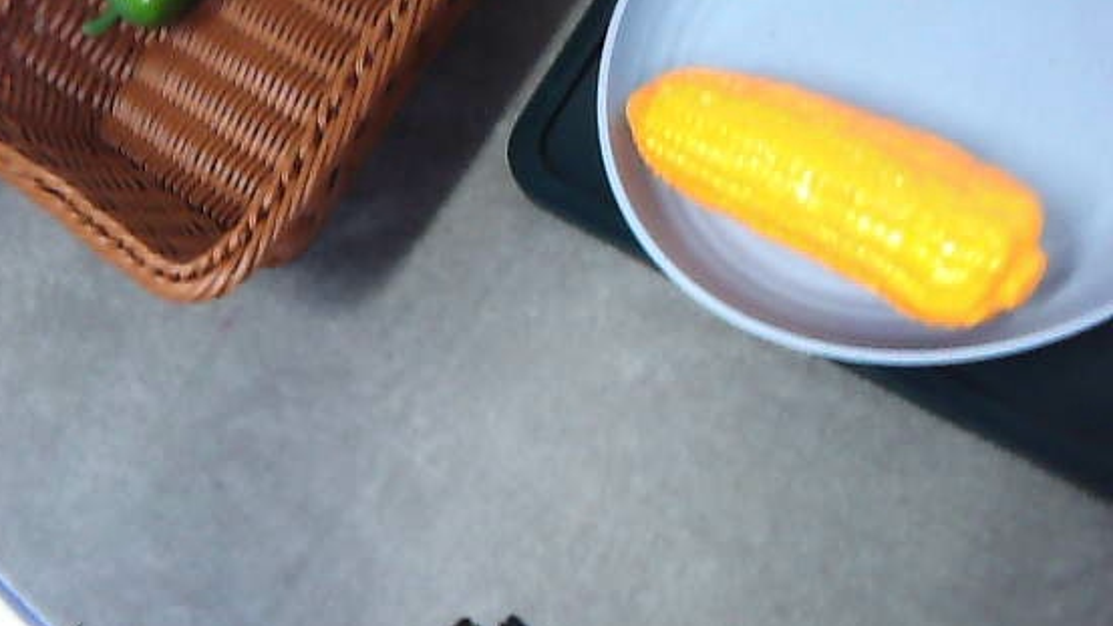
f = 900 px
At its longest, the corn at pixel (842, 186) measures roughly 5in.
